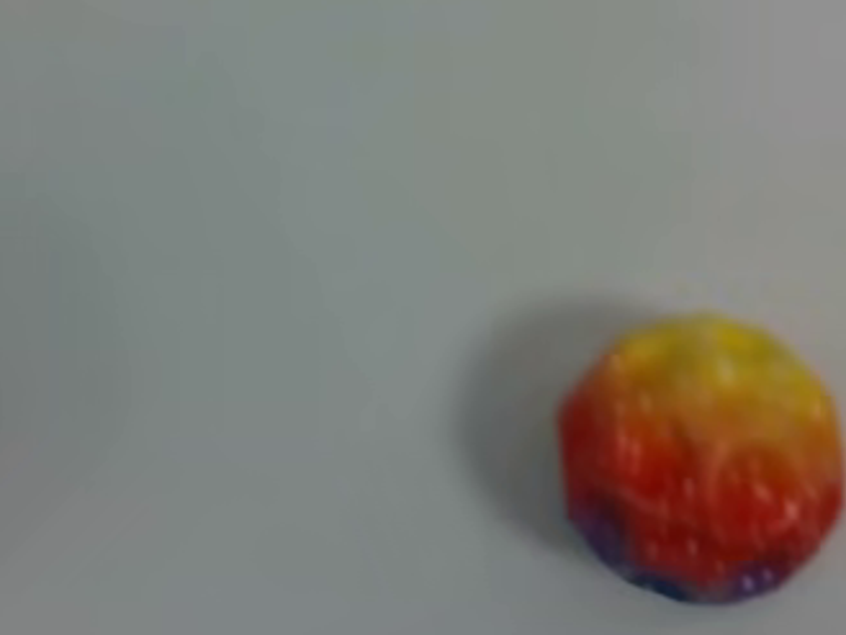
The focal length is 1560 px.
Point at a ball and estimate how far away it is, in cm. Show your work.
Location: (705, 458)
Edges: (594, 361), (808, 557)
Span in pixels = √((808 - 594)² + (557 - 361)²) = 290 px
True span ≈ 6.6 cm
Distance from the camera = focal length × true span / span in pixels = 1560 × 6.6 / 290 = 35.5 cm
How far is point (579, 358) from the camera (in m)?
0.408
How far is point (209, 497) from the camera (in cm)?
42.9
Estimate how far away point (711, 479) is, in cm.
35.5
